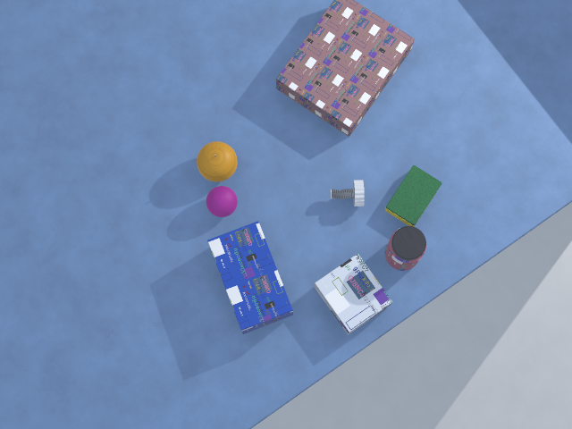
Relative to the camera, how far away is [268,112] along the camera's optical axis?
1.805 metres

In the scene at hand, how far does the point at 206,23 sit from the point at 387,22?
0.344m

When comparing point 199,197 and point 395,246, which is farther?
point 199,197

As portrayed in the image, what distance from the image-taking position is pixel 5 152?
5.874ft

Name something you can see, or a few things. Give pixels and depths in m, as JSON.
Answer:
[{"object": "bolt", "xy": [351, 193], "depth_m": 1.739}, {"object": "ball", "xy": [222, 201], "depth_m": 1.710}]

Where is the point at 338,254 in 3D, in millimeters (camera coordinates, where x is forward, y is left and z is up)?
(1745, -94, -72)

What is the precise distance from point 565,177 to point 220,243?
0.644 m

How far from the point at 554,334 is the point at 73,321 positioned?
120.4 cm

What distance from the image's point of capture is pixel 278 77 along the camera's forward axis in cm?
176.1

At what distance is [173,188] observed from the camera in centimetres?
177.4

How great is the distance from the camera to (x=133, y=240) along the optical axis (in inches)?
68.98

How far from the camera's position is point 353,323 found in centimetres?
167.1

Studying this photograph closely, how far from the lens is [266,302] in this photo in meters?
1.660

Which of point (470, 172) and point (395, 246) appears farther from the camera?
point (470, 172)

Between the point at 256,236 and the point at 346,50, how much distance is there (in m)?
0.386

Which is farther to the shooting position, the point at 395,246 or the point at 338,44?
the point at 338,44

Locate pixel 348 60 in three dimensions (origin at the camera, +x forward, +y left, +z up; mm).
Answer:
(1768, -114, 282)

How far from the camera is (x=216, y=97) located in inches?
71.32
